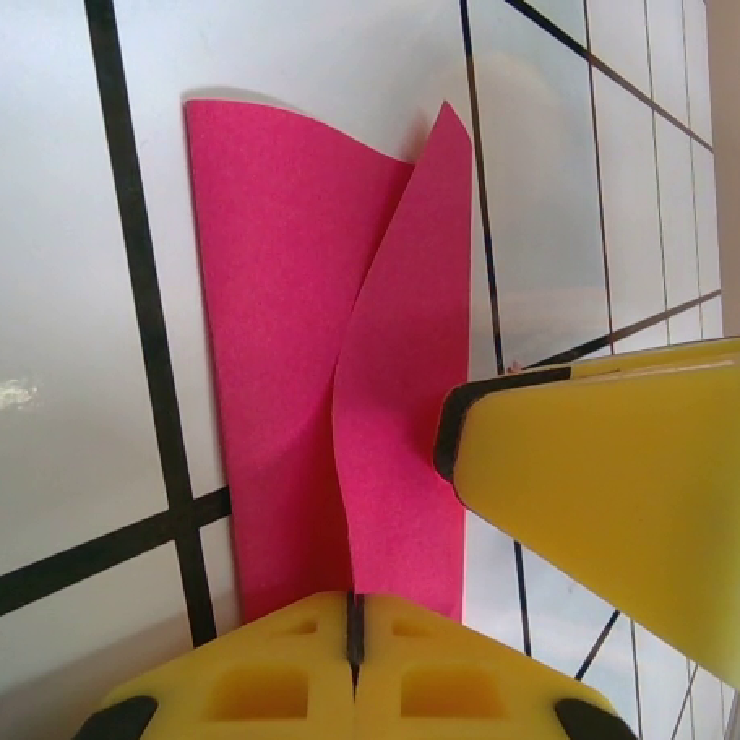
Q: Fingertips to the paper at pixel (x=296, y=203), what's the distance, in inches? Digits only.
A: 2.5
